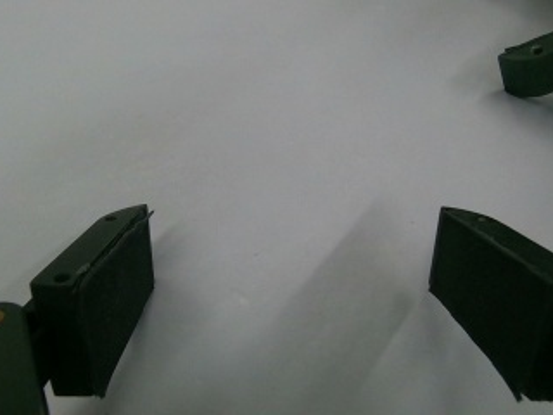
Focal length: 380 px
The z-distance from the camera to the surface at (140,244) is 82 mm.
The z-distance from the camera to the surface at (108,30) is 141 mm.
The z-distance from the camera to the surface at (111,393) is 89 mm.
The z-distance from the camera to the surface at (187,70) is 138 mm.
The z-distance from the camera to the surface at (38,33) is 136 mm.
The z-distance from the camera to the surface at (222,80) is 139 mm.
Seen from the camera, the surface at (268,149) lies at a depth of 128 mm.
